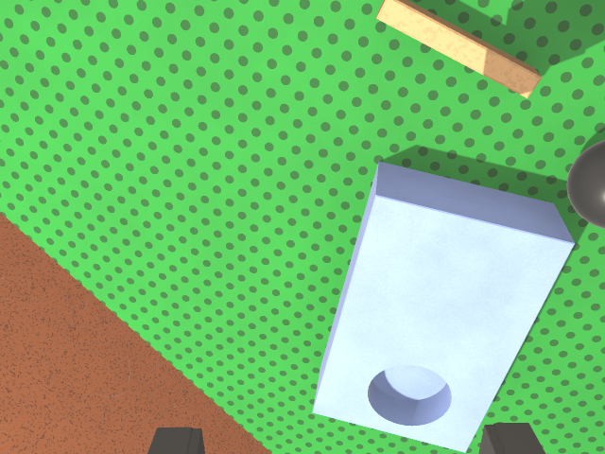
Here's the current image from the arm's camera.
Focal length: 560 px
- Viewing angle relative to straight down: 30°
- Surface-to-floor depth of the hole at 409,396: 0.019 m
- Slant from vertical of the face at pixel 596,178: 38°
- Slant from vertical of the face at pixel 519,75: 89°
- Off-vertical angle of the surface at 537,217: 0°
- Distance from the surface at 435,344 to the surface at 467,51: 0.138 m
